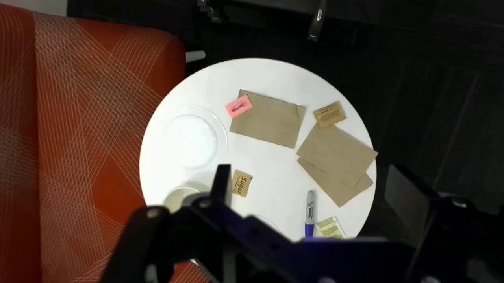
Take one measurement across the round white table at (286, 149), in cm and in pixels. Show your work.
True size ≈ 57.1 cm
Endpoints: (151, 118), (376, 171)
Size in the image = √((376 - 151)² + (171 - 118)²) = 231 px
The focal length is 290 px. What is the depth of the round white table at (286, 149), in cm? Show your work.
Depth = focal length · true size / size in the image = 290 · 57.1 / 231 = 71.7 cm
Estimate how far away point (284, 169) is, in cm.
72.8
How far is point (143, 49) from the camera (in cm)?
94.1
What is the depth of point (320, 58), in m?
1.416
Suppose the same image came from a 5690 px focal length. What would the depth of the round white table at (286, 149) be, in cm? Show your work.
Depth = focal length · true size / size in the image = 5690 · 57.1 / 231 = 1406.5 cm
